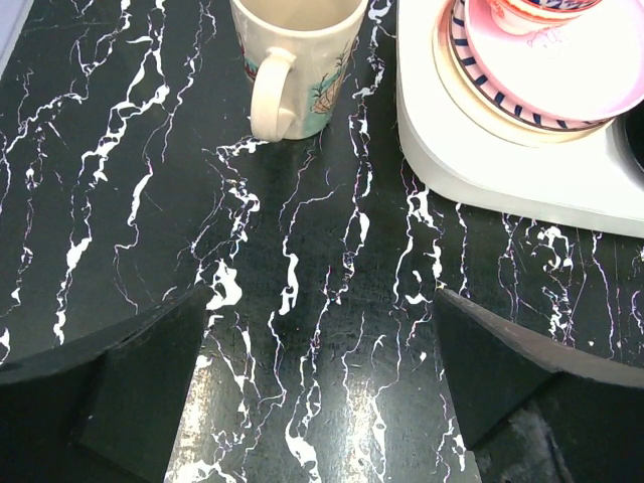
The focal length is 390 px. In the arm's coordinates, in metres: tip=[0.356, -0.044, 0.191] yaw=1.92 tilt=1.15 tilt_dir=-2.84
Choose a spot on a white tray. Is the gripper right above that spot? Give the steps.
White tray: pixel (585, 183)
Spot straight below the gripper: (297, 330)
Gap right in the picture ≈ 0.273 m
Gap up in the picture ≈ 0.143 m
Picture right, in the arm's axes = (cos(yaw), sin(yaw)) = (cos(1.92), sin(1.92)) = (-0.342, 0.940)
Picture up, in the arm's axes = (-sin(yaw), cos(yaw)) = (-0.940, -0.342)
Move = gap right · picture right + gap up · picture up = 0.273 · (-0.342, 0.940) + 0.143 · (-0.940, -0.342) = (-0.228, 0.208) m
Target = tip + move = (0.356, -0.044) + (-0.228, 0.208) = (0.128, 0.164) m
Distance to move = √((-0.228)² + 0.208²) = 0.309 m
Lined up (within 0.02 m)? 0.309 ≥ 0.02, so no
